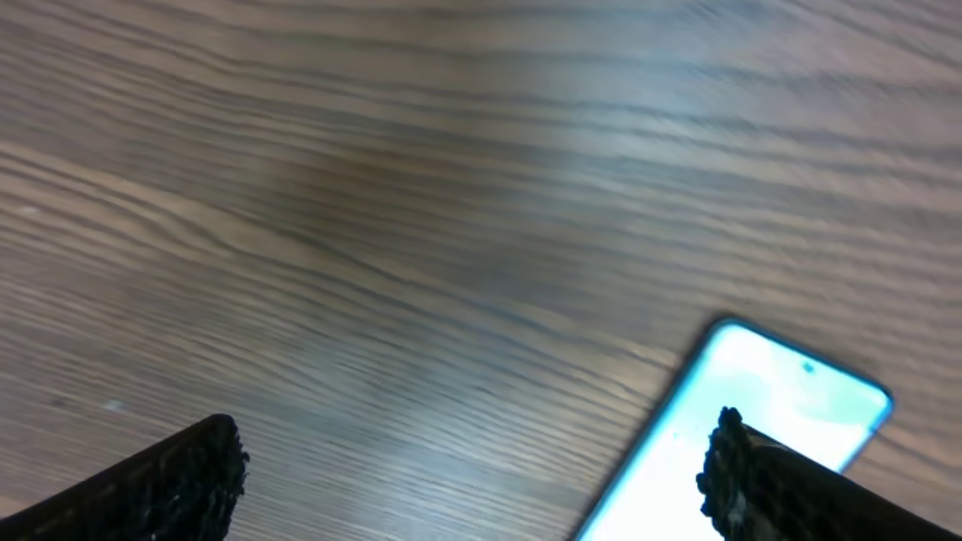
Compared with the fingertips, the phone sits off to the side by 5.0 inches to the right.
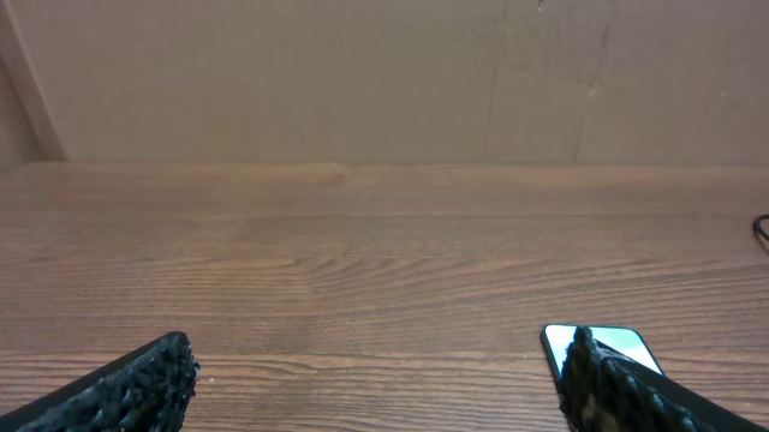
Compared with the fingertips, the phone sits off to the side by 7.2 inches to the right.
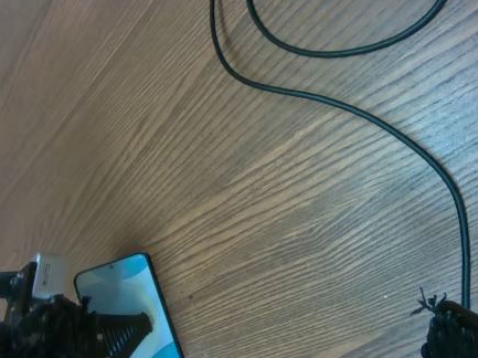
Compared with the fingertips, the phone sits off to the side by 6.2 inches to the left.
